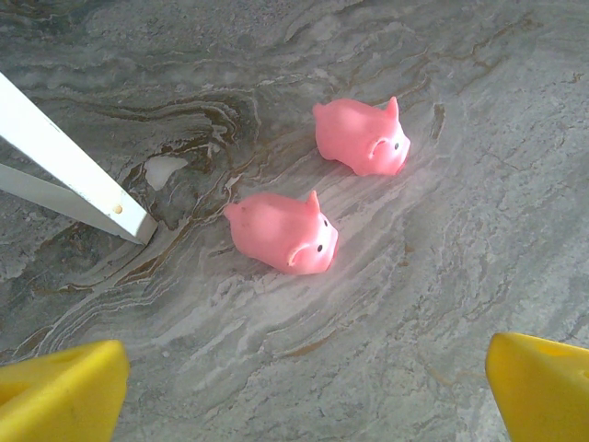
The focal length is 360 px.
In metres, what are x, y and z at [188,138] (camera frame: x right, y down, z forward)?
(-0.059, -0.044, 0.191)

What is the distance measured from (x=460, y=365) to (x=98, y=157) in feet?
0.652

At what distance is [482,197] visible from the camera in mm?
178

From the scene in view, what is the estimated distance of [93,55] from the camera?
0.214m

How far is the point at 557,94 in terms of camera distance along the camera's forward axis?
0.669 ft

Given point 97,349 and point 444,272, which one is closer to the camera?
point 97,349

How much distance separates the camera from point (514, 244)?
0.169 m

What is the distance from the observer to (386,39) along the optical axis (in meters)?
0.220

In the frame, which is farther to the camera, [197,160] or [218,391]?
[197,160]

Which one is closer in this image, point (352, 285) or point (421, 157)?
point (352, 285)

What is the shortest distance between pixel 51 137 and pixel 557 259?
206mm

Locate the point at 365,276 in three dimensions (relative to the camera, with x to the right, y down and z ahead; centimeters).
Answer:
(3.0, 2.5, 16.3)

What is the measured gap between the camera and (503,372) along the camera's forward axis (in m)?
0.088

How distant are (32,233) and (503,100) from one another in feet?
0.838

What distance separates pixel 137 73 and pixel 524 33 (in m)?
0.237

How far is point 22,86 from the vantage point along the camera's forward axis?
20.5 centimetres

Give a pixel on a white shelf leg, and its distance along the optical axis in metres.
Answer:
(73, 170), 0.114 metres

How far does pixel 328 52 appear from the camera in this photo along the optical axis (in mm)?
215
